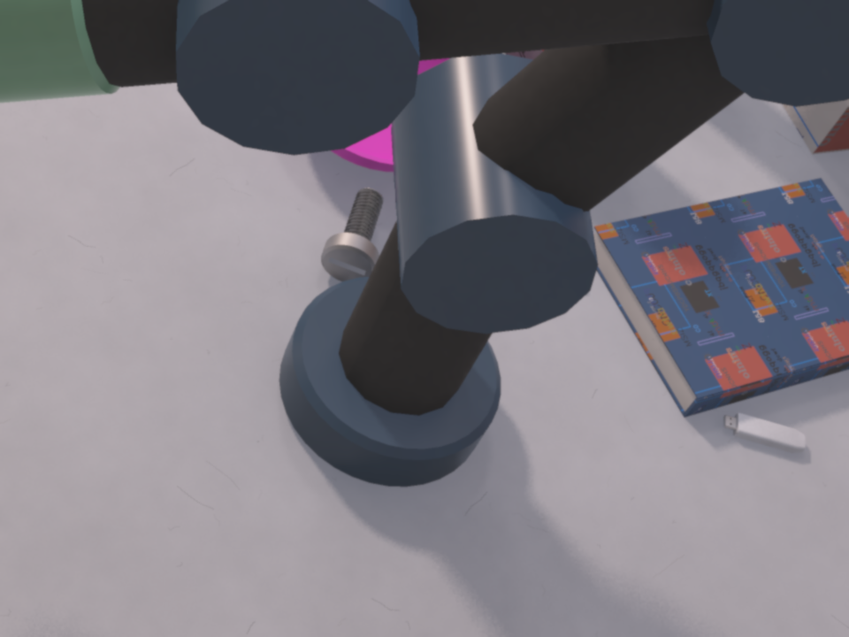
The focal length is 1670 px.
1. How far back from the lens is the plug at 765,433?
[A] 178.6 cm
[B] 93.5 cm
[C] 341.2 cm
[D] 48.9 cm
B
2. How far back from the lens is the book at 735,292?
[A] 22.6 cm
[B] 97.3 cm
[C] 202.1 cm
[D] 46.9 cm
B
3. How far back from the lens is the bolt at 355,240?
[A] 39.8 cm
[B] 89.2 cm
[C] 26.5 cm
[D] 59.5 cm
B
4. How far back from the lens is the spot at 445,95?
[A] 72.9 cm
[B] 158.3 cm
A
